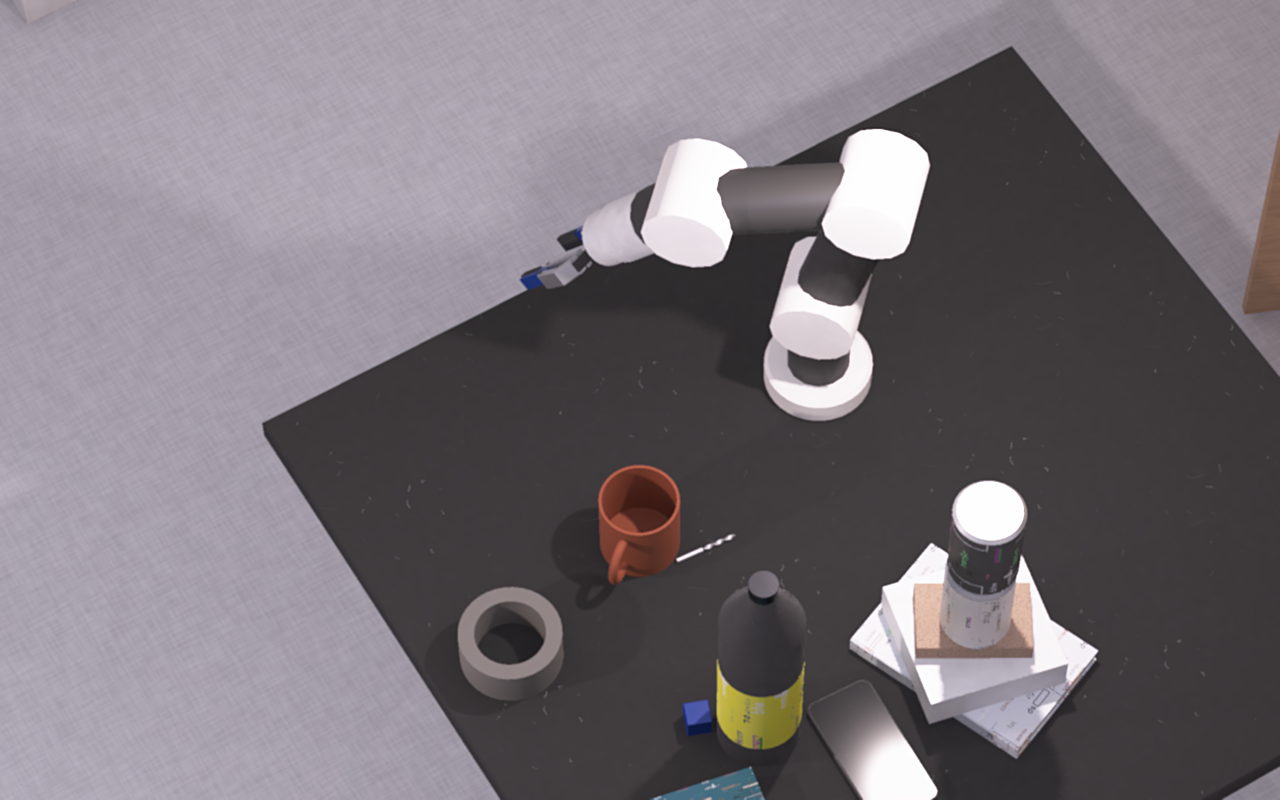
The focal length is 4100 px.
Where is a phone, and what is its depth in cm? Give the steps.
Pixel: (870, 745)
Opposite edges: (842, 770), (902, 733)
Apparent size = √((902 - 842)² + (770 - 733)²) = 70 px
True size ≈ 7.6 cm
Depth = focal length × true size / apparent size = 4100 × 7.6 / 70 = 445.1 cm
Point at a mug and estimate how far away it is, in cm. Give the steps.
Pixel: (639, 522)
Opposite edges: (639, 465), (639, 576)
Apparent size = 576 - 465 = 111 px
True size ≈ 11.9 cm
Depth = focal length × true size / apparent size = 4100 × 11.9 / 111 = 439.5 cm
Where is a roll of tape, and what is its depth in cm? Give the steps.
Pixel: (506, 612)
Opposite edges: (510, 587), (510, 700)
Apparent size = 700 - 587 = 113 px
True size ≈ 12.0 cm
Depth = focal length × true size / apparent size = 4100 × 12.0 / 113 = 435.4 cm
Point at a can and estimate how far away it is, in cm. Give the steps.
Pixel: (986, 537)
Opposite edges: (950, 533), (1022, 542)
Apparent size = √((1022 - 950)² + (542 - 533)²) = 73 px
True size ≈ 7.2 cm
Depth = focal length × true size / apparent size = 4100 × 7.2 / 73 = 404.4 cm
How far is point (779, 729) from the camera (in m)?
4.21
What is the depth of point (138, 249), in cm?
547.6
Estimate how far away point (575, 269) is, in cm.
435.4
